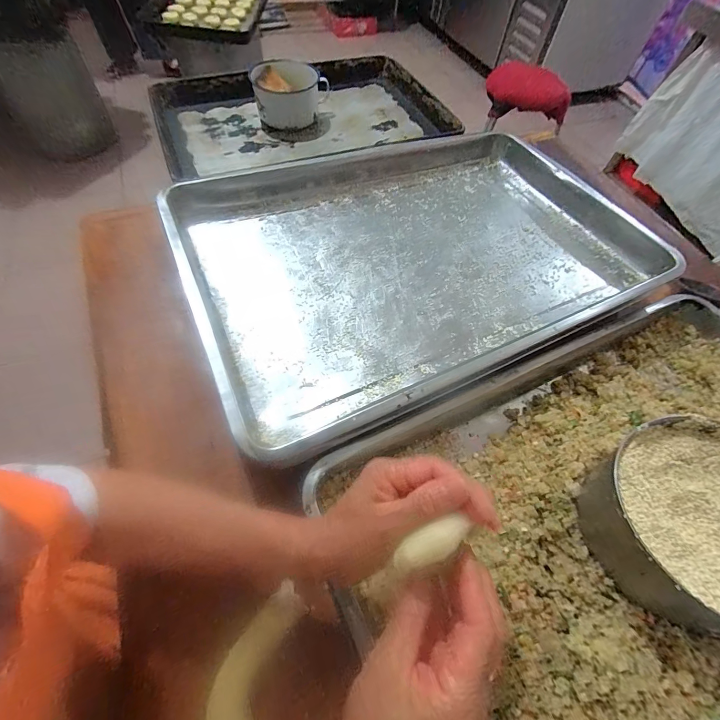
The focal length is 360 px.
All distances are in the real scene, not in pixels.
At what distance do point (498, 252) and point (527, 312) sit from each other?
11.3 centimetres

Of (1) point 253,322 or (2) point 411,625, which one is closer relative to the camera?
(2) point 411,625

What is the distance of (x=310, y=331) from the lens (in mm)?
428

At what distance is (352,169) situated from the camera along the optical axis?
558 millimetres

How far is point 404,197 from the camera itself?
580mm

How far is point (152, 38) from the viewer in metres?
1.737

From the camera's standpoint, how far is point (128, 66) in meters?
1.910

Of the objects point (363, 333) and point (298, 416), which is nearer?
point (298, 416)

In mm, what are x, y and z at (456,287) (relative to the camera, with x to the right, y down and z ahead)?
(131, -99, 490)

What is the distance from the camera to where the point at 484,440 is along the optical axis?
40.8 centimetres

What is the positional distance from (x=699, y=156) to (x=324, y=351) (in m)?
2.049

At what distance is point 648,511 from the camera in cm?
25.1

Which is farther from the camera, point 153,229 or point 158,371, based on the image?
point 153,229

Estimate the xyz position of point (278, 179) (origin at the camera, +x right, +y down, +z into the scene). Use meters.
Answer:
(-0.116, -0.257, 0.514)

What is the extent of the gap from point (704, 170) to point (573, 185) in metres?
1.558

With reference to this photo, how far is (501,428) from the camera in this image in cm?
41.5

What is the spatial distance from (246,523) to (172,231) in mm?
339

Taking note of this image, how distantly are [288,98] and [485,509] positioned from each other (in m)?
0.946

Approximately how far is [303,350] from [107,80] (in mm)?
2562

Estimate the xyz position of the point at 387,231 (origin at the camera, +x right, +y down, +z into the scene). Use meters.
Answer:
(0.041, -0.191, 0.535)

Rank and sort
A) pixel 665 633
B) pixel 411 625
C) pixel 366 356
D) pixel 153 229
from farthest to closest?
pixel 153 229 → pixel 366 356 → pixel 665 633 → pixel 411 625

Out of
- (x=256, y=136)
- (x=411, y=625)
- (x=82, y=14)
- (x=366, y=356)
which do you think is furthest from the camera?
(x=82, y=14)

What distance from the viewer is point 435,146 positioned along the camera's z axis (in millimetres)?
603
